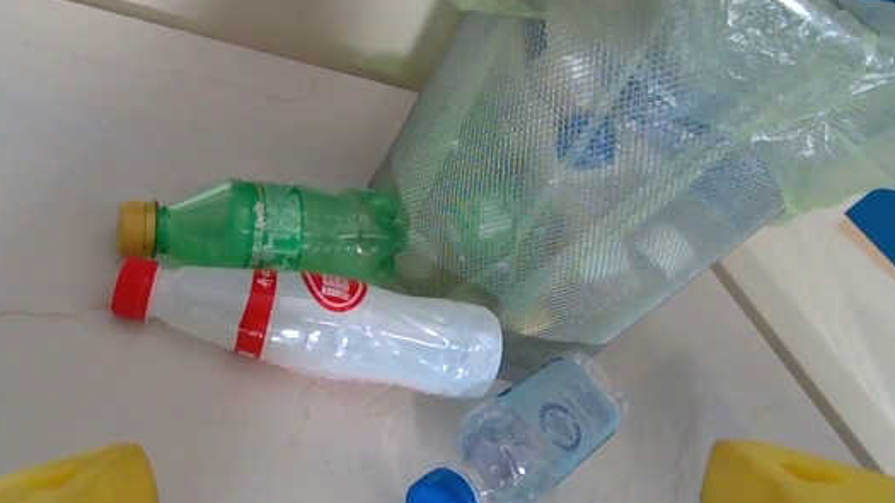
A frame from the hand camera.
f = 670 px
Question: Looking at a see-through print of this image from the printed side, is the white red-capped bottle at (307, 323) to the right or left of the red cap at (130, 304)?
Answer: right

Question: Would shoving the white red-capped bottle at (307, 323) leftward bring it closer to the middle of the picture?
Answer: no

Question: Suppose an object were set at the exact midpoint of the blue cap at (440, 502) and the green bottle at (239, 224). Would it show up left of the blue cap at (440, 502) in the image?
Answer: yes

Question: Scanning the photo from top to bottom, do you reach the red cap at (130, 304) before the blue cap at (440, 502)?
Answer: yes

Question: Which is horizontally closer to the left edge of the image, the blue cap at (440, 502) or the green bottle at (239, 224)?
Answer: the green bottle

